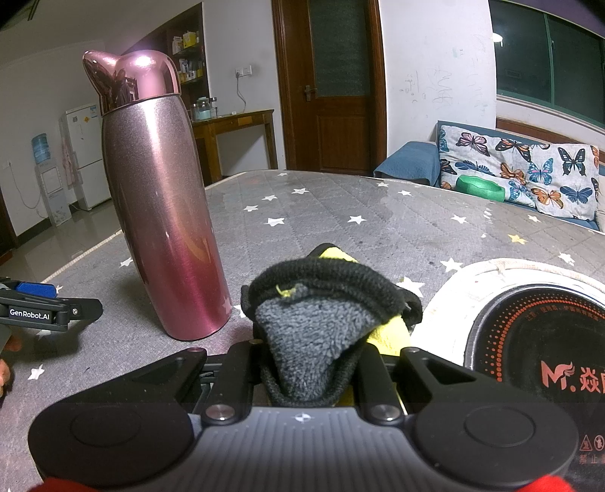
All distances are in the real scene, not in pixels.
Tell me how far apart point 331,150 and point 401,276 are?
234.3 centimetres

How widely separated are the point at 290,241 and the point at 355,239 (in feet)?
0.215

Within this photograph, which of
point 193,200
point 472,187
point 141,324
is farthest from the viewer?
point 472,187

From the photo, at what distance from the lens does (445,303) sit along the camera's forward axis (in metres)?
0.175

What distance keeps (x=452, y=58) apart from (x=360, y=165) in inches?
47.98

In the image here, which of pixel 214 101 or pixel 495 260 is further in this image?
pixel 214 101

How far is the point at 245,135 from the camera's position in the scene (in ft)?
7.591

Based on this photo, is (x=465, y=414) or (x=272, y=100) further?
(x=272, y=100)

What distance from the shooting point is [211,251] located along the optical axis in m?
0.164

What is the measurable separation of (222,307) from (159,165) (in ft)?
0.332

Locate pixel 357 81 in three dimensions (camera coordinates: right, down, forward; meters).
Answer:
(0.411, -1.441, 1.880)

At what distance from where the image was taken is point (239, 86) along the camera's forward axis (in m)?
2.069

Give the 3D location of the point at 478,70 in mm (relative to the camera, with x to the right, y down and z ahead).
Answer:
(1094, -1208, 1200)

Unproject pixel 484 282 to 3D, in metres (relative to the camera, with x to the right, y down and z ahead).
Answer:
(0.141, 0.017, 0.188)

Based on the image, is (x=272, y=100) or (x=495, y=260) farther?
(x=272, y=100)

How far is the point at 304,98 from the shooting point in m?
2.071

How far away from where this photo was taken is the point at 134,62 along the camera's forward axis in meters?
0.089

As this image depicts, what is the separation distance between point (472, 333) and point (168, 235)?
189 millimetres

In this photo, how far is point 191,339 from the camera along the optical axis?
6.87 inches

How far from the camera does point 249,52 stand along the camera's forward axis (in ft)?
6.040

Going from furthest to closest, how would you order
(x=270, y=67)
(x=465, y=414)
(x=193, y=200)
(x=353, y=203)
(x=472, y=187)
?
(x=270, y=67) > (x=472, y=187) > (x=353, y=203) > (x=193, y=200) > (x=465, y=414)

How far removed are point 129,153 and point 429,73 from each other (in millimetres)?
1952

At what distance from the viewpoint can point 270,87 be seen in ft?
6.465
